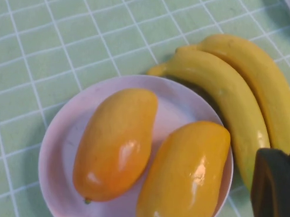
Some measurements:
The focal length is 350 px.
Q: What distance separates the point at (112, 13) from the mangoes seen at (117, 142)? I need it in millimetres. Digits only.
A: 218
Q: In this picture, how far from the camera is the bananas seen at (226, 96)? I need it in millimetres. Digits only.
A: 348
Q: The point at (10, 55) and the mangoes seen at (117, 142): which is further from the camera?
A: point at (10, 55)
Q: camera to the point at (131, 161) distance pls
I need it in millimetres. Digits only.
A: 300
Q: Could you estimate how far the point at (37, 108) is from the camera? I need it in millimetres. Digits only.
A: 390
Q: which is deeper the point at (6, 60) or the point at (206, 178)
A: point at (6, 60)
Q: How far away does the point at (112, 13) sit from the point where this was shot? I need it in millimetres. Digits only.
A: 456
